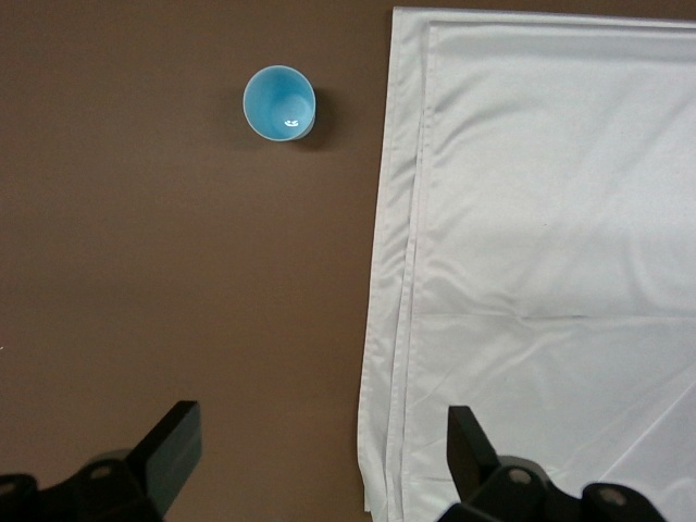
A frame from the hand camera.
1. What is the depth value of the point at <392, 470> (centimetres)? Reply in plain English.
Roughly 59.9 centimeters.
2. Find out if the point at <559, 177> is farther than 30 centimeters from the camera
(Y/N)
Y
3. What distance separates the point at <564, 81> from the camera (centimetres)? Reply in plain English.
Close to 50.4 centimeters.
